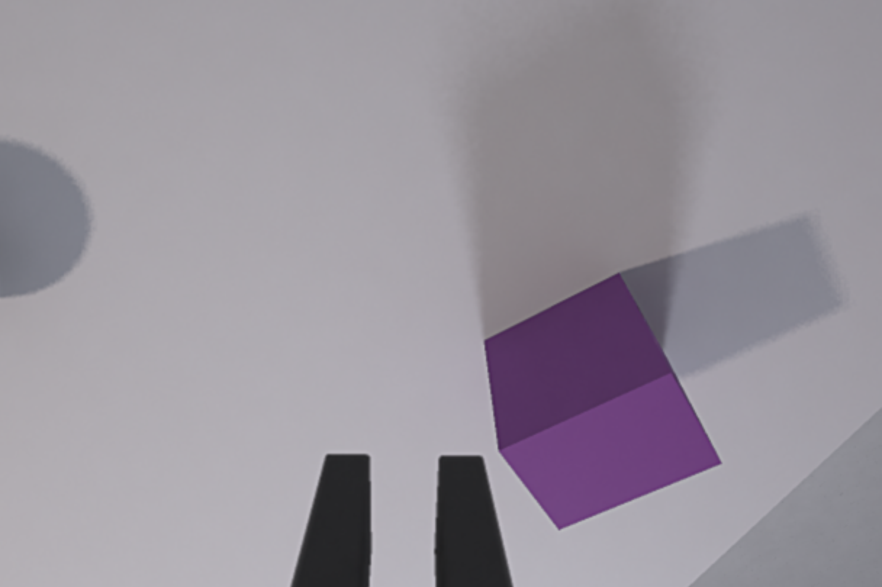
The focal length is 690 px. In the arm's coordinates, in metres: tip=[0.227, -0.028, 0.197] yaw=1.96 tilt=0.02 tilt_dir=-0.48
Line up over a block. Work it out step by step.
Block: at (592, 406)
Spot straight below the gripper: (415, 154)
Offset right in the image: about 0.055 m
Offset up in the image: about -0.058 m
Image right, in the arm's axes = (cos(yaw), sin(yaw)) = (cos(1.96), sin(1.96)) = (-0.379, 0.925)
Image up, in the arm's axes = (-sin(yaw), cos(yaw)) = (-0.925, -0.379)
Move = offset right * image right + offset up * image up = 0.055 * (-0.379, 0.925) + (-0.058) * (-0.925, -0.379) = (0.033, 0.073) m
Target = tip + move = (0.227, -0.028) + (0.033, 0.073) = (0.260, 0.045) m
Distance to move = sqrt(0.033^2 + 0.073^2) = 0.080 m
Lined up before the move (within 0.02 m)? 0.080 >= 0.02, so no
